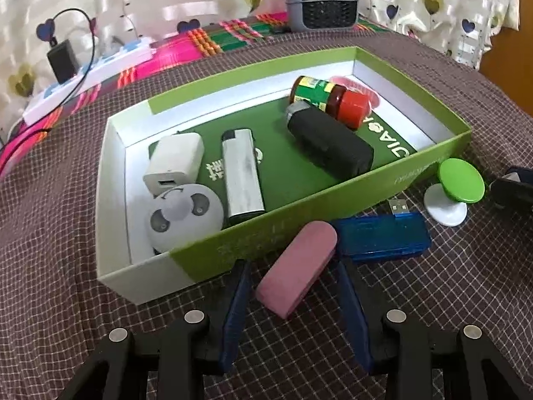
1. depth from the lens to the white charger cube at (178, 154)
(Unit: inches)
That's 6.0 in.
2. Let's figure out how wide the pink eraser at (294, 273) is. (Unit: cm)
Around 1.9 cm across.
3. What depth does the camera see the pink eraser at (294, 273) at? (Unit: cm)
Somewhere near 11.2 cm.
